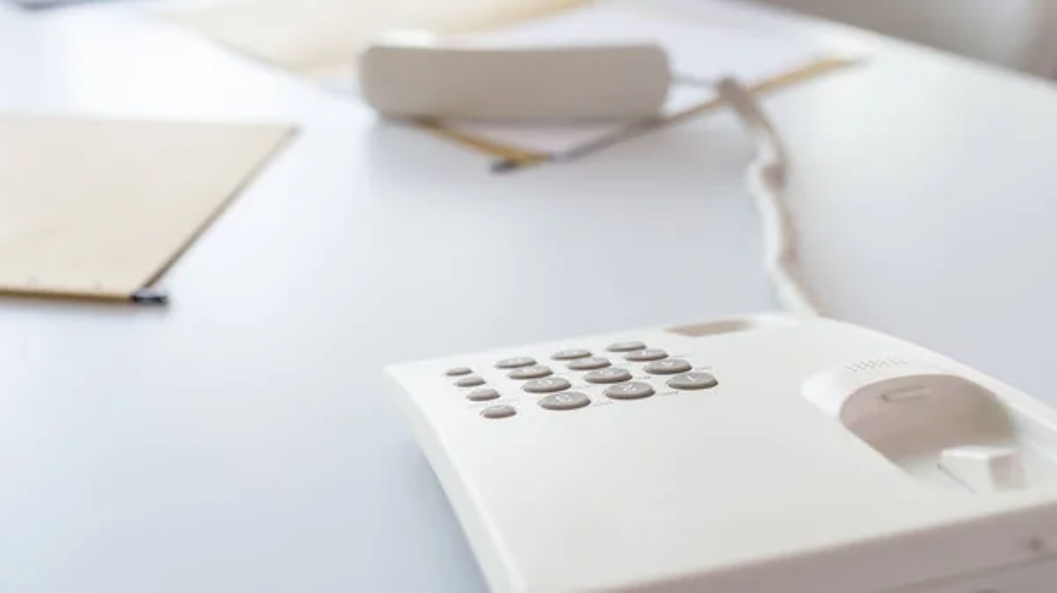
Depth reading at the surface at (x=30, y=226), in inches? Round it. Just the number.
38
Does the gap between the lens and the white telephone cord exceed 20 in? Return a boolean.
True
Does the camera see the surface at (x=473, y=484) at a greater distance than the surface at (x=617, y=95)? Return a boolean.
False
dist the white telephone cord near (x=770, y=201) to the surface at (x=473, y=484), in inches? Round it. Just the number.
13
